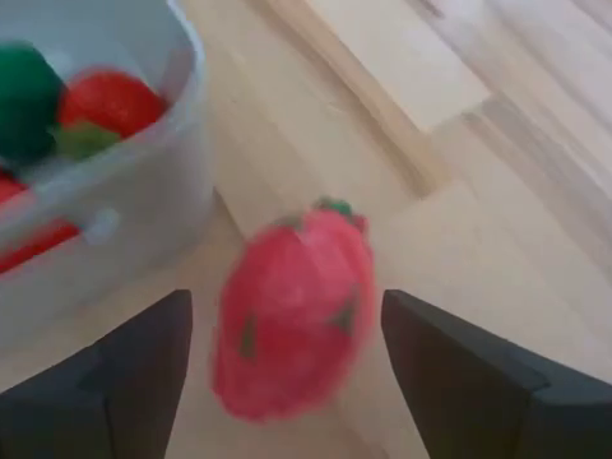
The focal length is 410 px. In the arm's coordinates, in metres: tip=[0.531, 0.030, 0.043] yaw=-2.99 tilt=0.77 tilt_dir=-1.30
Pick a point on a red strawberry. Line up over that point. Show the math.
Red strawberry: pixel (293, 321)
Going straight down, the gripper lands at: (295, 302)
Error right in the picture ≈ -0.001 m
Error up in the picture ≈ -0.005 m
Picture right, in the arm's axes = (cos(yaw), sin(yaw)) = (cos(-2.99), sin(-2.99)) = (-0.989, -0.151)
Picture up, in the arm's axes = (-sin(yaw), cos(yaw)) = (0.151, -0.989)
Move = error right · picture right + error up · picture up = -0.001 · (-0.989, -0.151) + (-0.005) · (0.151, -0.989) = (0.000, 0.005) m
Goal = tip + move = (0.531, 0.030) + (0.000, 0.005) = (0.531, 0.035) m
Length of the move = √(0.000² + 0.005²) = 0.005 m
Lined up before moving (within 0.02 m)? 0.005 < 0.02, so yes
